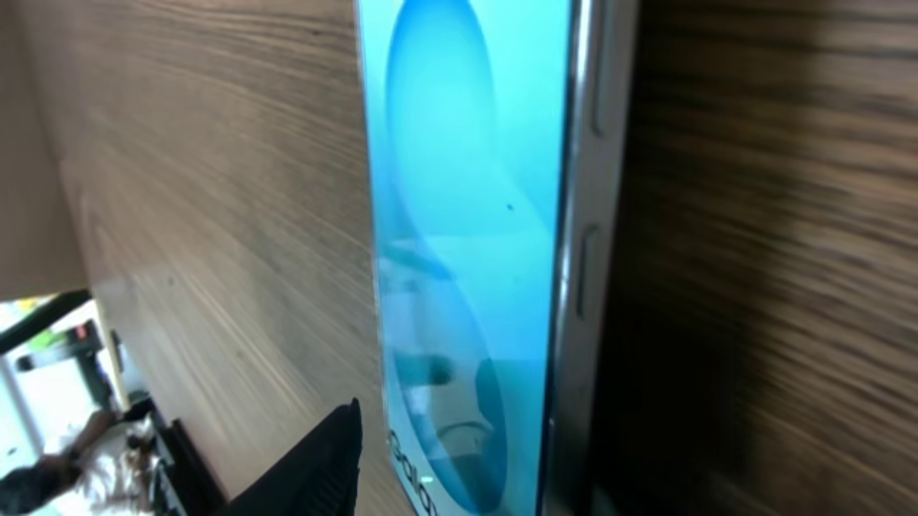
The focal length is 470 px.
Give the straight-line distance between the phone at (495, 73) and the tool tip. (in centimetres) 6.8
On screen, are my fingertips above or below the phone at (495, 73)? below
